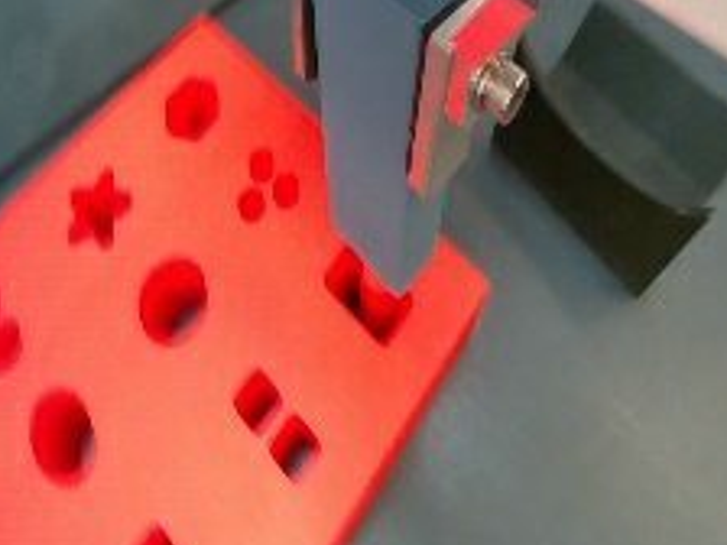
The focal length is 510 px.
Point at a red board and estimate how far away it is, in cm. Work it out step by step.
Pixel: (163, 348)
Endpoints: (1, 217), (342, 538)
Size in pixels = sqrt((342 - 1)^2 + (538 - 217)^2) = 468 px
Actual size ≈ 22.8 cm
Distance = focal length * actual size / size in pixels = 510 * 22.8 / 468 = 24.8 cm
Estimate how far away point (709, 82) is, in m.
0.369
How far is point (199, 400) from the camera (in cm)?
24.3
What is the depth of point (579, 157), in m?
0.294
